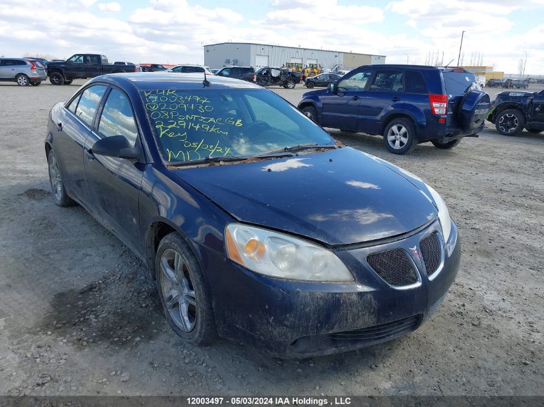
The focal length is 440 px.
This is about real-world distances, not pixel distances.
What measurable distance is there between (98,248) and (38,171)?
3.42 meters

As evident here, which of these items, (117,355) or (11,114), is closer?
(117,355)

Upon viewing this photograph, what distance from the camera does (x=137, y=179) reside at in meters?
3.05

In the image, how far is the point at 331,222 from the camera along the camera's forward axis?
7.89 ft

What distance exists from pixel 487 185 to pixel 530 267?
3.23m

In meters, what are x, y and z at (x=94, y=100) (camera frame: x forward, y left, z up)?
(4.17, 1.69, 0.98)

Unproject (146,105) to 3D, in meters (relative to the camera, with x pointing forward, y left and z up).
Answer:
(3.35, 0.96, 0.75)

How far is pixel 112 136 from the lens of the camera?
3.11m

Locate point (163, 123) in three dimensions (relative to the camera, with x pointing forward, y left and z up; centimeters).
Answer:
(325, 81, 60)

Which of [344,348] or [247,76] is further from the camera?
[247,76]

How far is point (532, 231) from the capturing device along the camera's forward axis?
4879 mm

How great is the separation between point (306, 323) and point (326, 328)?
12 cm

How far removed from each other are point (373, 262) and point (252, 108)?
2.06 meters

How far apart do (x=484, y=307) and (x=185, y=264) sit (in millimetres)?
2261

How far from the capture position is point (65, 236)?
441 centimetres

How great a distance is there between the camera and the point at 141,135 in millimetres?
3148

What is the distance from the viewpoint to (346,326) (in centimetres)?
227

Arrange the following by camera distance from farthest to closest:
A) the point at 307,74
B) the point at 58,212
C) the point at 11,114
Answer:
the point at 307,74 > the point at 11,114 > the point at 58,212

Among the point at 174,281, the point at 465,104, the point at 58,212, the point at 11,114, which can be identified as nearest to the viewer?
the point at 174,281

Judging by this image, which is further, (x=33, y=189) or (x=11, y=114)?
(x=11, y=114)

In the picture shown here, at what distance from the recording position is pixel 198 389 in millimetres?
2416

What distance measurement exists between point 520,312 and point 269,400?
207 centimetres

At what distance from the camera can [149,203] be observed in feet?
9.48
